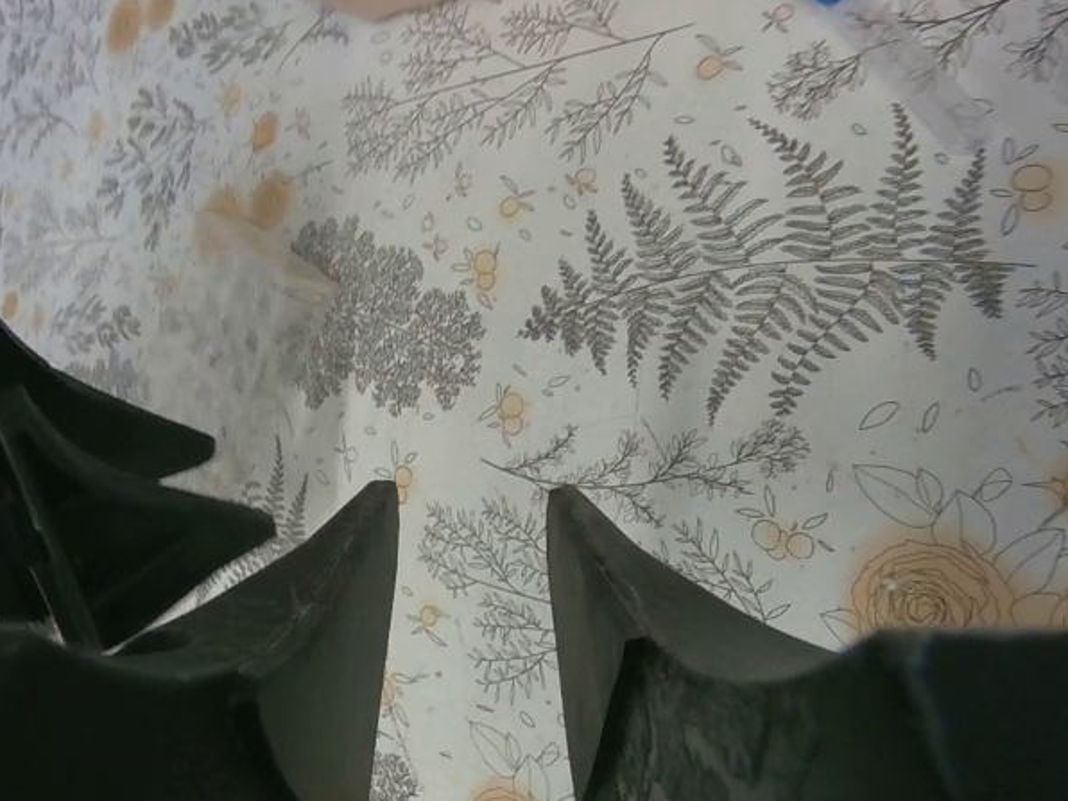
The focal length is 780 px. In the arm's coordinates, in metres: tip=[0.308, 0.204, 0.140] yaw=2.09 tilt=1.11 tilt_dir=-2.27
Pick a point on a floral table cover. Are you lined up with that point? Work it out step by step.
Floral table cover: pixel (850, 344)
Going straight down, the gripper lands at: (707, 500)
Offset right in the picture: about 0.047 m
Offset up in the picture: about 0.047 m
Picture right, in the arm's axes = (cos(yaw), sin(yaw)) = (cos(2.09), sin(2.09)) = (-0.496, 0.868)
Picture up, in the arm's axes = (-sin(yaw), cos(yaw)) = (-0.868, -0.496)
Move = offset right * picture right + offset up * picture up = 0.047 * (-0.496, 0.868) + 0.047 * (-0.868, -0.496) = (-0.064, 0.017) m
New position = tip + move = (0.308, 0.204) + (-0.064, 0.017) = (0.244, 0.221) m
Length of the move = sqrt((-0.064)^2 + 0.017^2) = 0.066 m
Lined up (within 0.02 m)? 0.066 >= 0.02, so no
